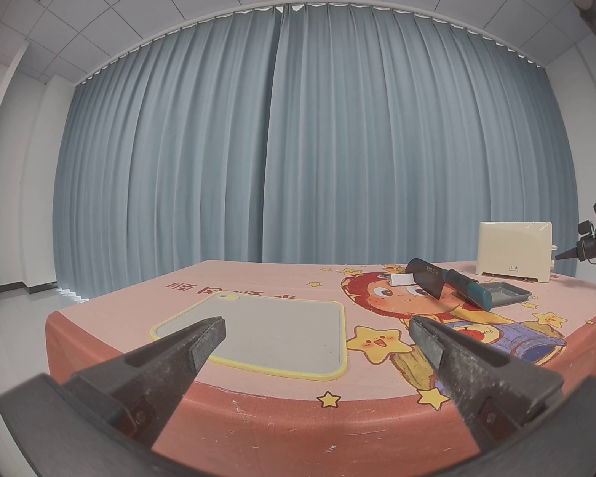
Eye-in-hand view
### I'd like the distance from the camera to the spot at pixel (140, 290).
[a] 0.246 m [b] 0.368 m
[b] 0.368 m

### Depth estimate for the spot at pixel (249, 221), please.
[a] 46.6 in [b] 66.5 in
[a] 46.6 in

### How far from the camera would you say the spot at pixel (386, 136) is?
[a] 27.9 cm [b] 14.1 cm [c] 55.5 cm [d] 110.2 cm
[d] 110.2 cm

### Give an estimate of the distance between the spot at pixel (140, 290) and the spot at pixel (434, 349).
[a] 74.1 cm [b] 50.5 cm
[b] 50.5 cm

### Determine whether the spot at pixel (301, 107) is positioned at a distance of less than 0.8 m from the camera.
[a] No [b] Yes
[a] No

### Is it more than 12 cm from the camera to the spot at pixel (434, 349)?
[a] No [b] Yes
[a] No

